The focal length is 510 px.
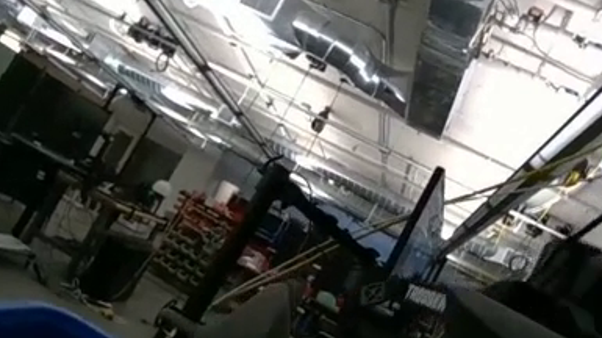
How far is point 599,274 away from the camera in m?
0.41

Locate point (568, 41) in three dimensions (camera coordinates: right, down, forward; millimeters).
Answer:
(1392, -659, 2628)

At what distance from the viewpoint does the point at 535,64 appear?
2883 millimetres

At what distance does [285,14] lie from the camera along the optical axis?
334.7cm

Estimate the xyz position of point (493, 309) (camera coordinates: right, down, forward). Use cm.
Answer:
(3.5, 2.5, 8.7)

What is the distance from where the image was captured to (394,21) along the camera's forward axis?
3292 millimetres

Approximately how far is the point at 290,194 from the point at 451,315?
1005 millimetres

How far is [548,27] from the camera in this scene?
8.579 feet

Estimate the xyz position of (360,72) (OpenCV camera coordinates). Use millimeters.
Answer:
(402, -634, 3445)

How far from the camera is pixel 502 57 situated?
2.97 meters

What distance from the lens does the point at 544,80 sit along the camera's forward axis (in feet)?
9.54

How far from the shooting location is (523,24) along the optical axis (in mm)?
2684

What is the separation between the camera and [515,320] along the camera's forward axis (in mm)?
82
